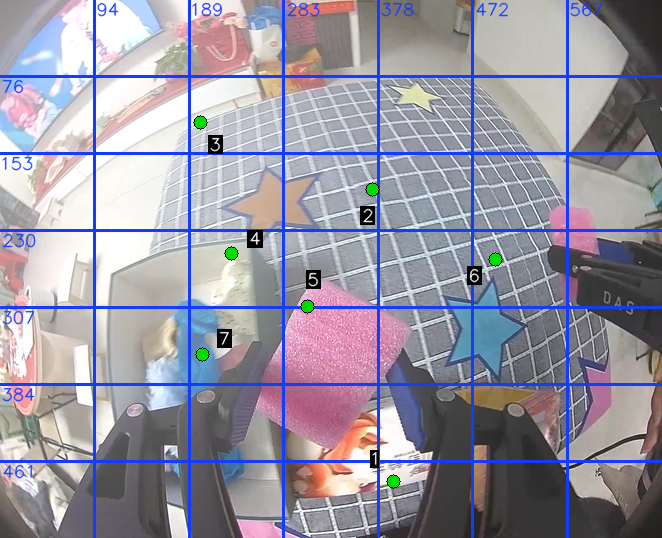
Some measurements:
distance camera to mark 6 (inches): 11.8
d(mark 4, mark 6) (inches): 13.5
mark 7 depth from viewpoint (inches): 9.4
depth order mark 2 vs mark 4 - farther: mark 2
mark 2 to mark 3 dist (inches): 17.1
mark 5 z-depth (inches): 3.9
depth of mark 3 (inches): 17.5
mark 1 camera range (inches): 7.3
